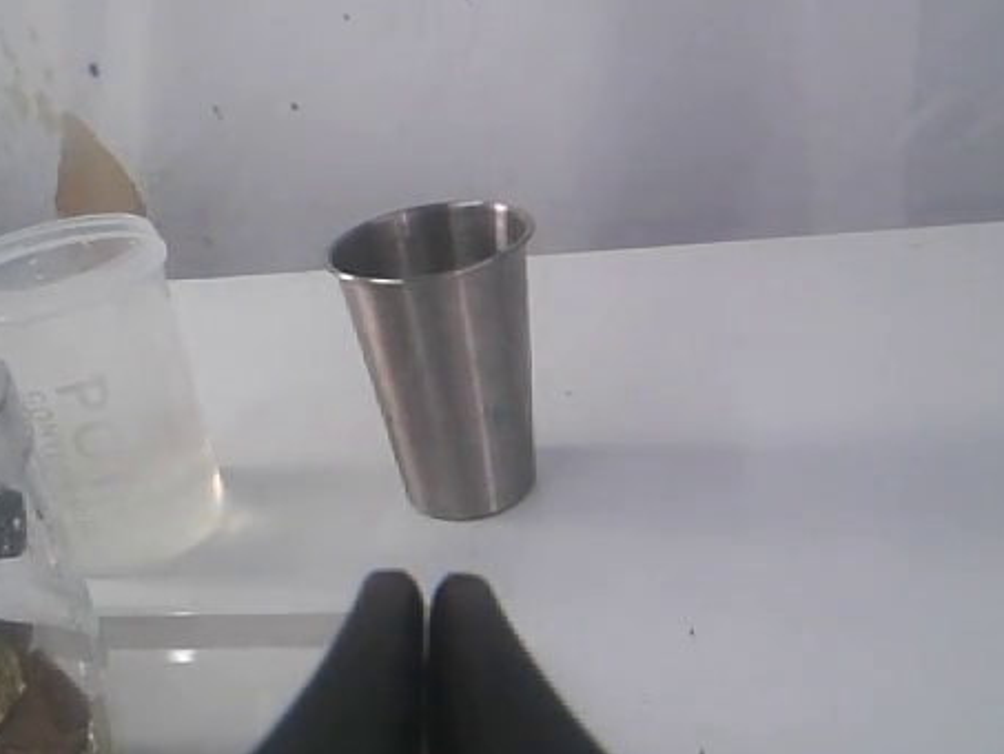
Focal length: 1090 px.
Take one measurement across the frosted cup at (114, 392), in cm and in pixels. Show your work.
Physical span ~ 16.7 cm
Edge pixels: (28, 229), (194, 543)
Span in pixels = sqrt((194 - 28)**2 + (543 - 229)**2) = 355 px
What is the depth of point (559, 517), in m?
0.484
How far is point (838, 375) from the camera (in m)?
0.551
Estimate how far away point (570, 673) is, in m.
0.394
